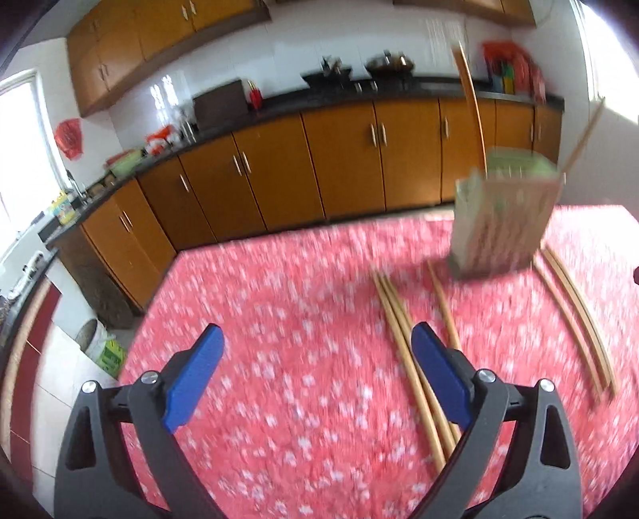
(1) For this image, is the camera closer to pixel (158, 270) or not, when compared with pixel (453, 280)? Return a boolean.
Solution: False
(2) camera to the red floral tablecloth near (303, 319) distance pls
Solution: 276 mm
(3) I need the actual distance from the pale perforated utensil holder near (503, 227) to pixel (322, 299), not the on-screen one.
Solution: 226 mm
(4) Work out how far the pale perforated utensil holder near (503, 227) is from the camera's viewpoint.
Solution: 206 mm
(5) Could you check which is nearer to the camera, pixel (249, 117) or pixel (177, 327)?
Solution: Pixel (177, 327)
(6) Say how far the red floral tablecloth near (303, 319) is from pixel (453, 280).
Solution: 189 mm
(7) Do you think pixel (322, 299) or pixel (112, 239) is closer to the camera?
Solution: Pixel (322, 299)
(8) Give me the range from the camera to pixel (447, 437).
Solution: 142 mm
